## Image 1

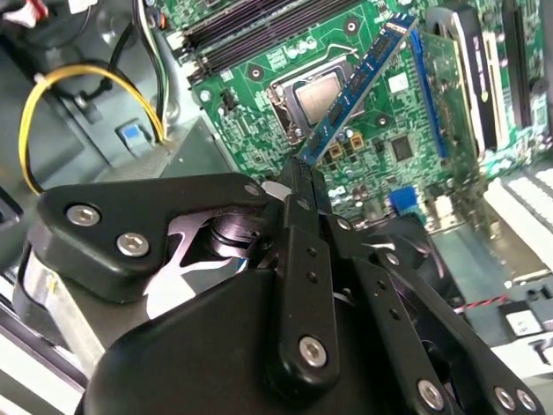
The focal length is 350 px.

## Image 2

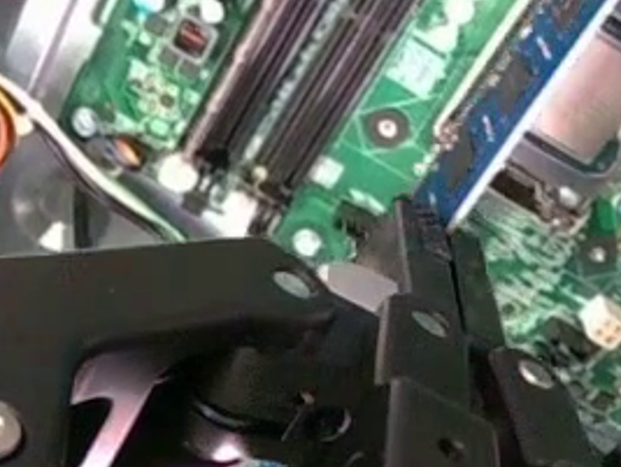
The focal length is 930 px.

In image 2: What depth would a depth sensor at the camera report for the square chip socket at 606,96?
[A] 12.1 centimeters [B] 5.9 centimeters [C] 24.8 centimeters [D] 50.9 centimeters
C

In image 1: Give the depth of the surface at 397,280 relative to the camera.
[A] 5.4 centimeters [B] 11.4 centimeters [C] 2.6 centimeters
B

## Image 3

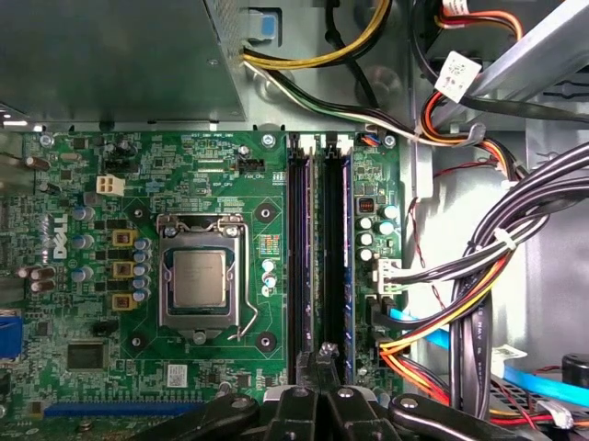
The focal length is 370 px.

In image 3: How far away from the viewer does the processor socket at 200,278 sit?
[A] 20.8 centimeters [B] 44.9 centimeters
A

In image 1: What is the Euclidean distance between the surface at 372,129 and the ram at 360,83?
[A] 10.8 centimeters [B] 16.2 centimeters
A

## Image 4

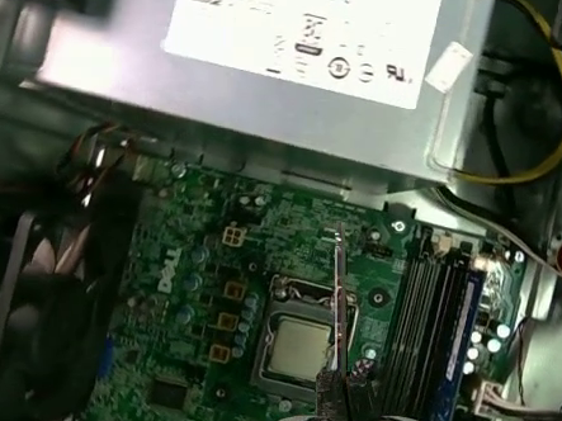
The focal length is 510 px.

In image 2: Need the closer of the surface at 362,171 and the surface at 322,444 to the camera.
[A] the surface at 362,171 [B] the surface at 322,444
B

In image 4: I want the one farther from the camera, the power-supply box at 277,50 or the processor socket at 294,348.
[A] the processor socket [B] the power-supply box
A

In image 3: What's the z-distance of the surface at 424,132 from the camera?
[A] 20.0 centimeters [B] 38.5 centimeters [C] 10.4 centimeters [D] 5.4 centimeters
A

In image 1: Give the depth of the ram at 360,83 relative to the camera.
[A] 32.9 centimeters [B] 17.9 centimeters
B

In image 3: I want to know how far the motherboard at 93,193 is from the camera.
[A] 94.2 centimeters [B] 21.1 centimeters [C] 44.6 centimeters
B

